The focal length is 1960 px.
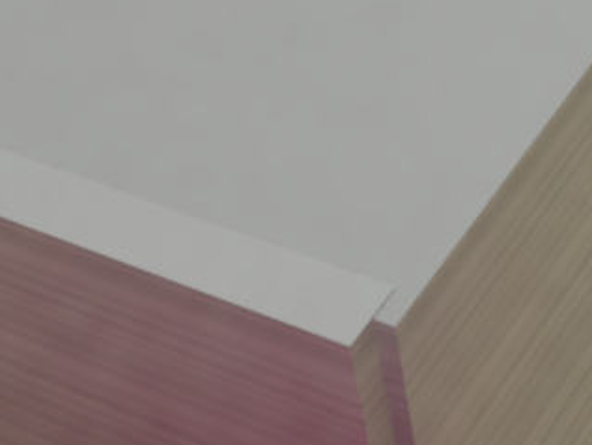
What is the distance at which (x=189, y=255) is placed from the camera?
0.28m

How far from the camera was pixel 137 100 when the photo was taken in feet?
1.01

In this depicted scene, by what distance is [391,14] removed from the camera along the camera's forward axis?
1.031 feet

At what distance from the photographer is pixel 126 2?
12.87 inches

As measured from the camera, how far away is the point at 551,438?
332mm

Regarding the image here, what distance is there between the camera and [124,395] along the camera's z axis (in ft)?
1.02
